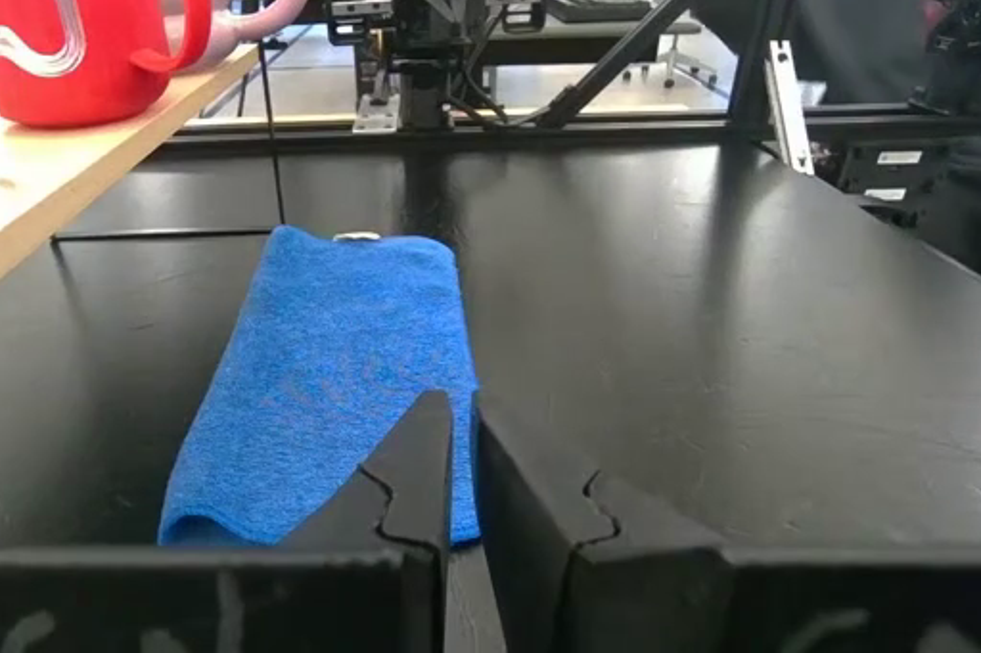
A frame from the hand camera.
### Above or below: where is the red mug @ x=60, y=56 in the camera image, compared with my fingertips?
above

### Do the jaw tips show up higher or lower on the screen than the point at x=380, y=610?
higher

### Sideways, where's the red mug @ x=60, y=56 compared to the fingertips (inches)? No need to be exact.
left: 4 inches

